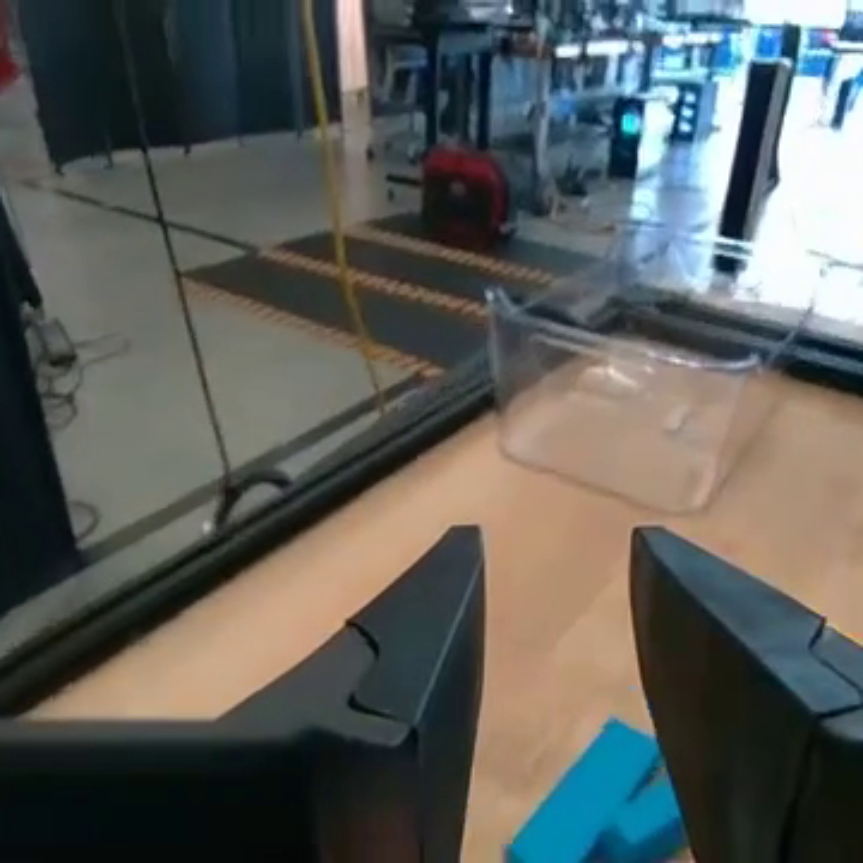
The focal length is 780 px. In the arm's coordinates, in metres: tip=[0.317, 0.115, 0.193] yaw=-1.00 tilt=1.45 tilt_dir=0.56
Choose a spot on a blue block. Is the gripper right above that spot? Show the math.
Blue block: pixel (605, 777)
Going straight down, the gripper lands: below the picture
Gap right in the picture ≈ 0.045 m
Gap up in the picture ≈ 0.115 m
Picture right, in the arm's axes = (cos(yaw), sin(yaw)) = (cos(-1.00), sin(-1.00)) = (0.540, -0.841)
Picture up, in the arm's axes = (-sin(yaw), cos(yaw)) = (0.841, 0.540)
Move = gap right × picture right + gap up × picture up = 0.045 × (0.540, -0.841) + 0.115 × (0.841, 0.540) = (0.121, 0.024) m
New position = tip + move = (0.317, 0.115) + (0.121, 0.024) = (0.438, 0.139) m
Distance to move = √(0.121² + 0.024²) = 0.123 m
Lined up (within 0.02 m)? 0.123 ≥ 0.02, so no
